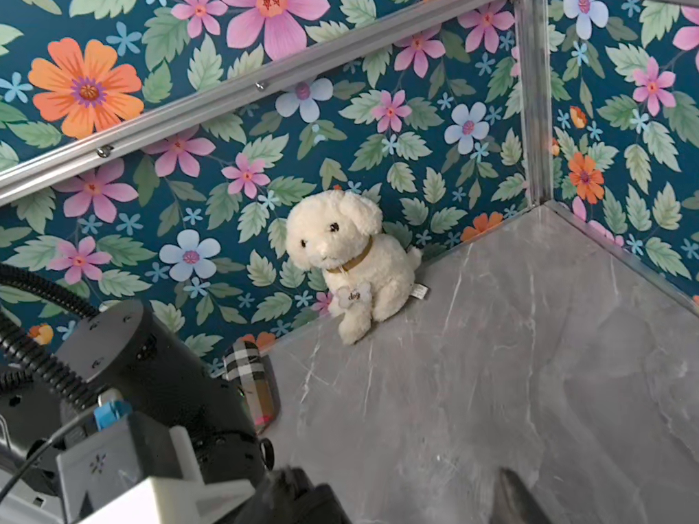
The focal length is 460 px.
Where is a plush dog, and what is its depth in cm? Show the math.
Pixel: (338, 240)
Opposite edges: (316, 194), (393, 314)
Size in the image = √((393 - 316)² + (314 - 194)²) = 143 px
Physical size ≈ 21.9 cm
Depth = focal length × physical size / size in the image = 460 × 21.9 / 143 = 70.4 cm
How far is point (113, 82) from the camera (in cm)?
57.3
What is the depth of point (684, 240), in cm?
64.0
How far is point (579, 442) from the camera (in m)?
0.554
